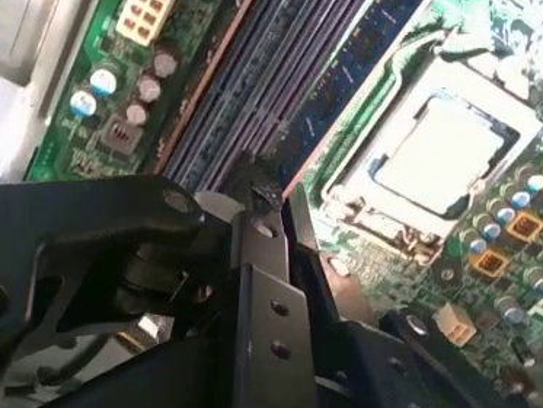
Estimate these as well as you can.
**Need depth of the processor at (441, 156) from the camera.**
about 19.5 centimeters

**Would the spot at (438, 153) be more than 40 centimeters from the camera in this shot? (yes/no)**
no

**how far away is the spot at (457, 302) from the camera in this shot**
about 23.3 centimeters

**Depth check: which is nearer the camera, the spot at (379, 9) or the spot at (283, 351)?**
the spot at (283, 351)

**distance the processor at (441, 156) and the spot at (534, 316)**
about 9.2 centimeters

